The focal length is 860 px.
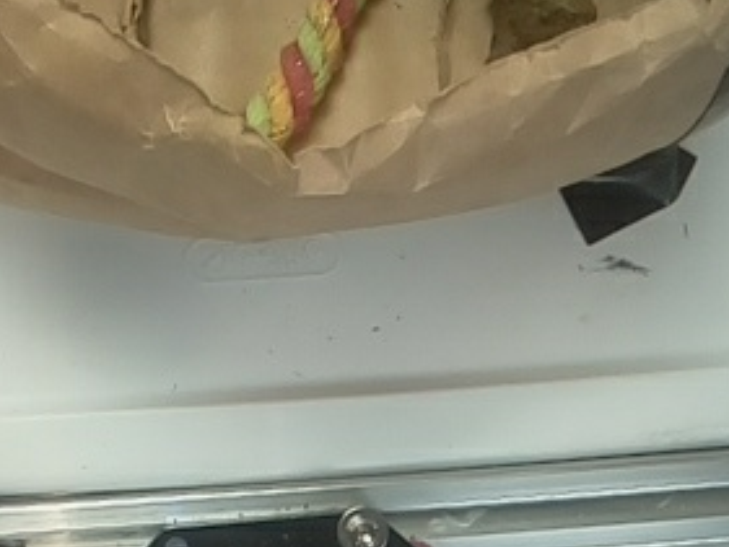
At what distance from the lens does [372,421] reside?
28.4cm

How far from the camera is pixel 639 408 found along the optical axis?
0.990 ft

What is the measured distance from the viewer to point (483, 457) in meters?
0.29

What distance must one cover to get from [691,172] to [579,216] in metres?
0.04

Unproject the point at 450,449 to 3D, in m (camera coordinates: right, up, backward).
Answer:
(0.029, -0.057, -0.287)

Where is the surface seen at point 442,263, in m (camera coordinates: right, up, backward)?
(0.025, 0.003, -0.298)

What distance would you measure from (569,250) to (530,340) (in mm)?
33

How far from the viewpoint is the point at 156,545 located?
0.26 m

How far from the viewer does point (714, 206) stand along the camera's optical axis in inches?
12.49

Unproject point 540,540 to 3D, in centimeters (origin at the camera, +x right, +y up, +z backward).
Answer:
(5.9, -8.7, -29.1)

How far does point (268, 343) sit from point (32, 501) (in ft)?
0.31

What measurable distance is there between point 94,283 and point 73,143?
11.2 centimetres

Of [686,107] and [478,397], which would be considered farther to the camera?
[478,397]

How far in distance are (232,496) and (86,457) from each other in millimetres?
49

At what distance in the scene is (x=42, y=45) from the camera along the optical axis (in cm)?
15.2

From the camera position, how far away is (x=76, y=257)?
0.27m

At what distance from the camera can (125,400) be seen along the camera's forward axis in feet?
0.89

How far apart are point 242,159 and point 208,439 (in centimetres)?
14.4

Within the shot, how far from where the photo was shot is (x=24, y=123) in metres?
0.17

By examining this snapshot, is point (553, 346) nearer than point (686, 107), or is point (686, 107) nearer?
point (686, 107)
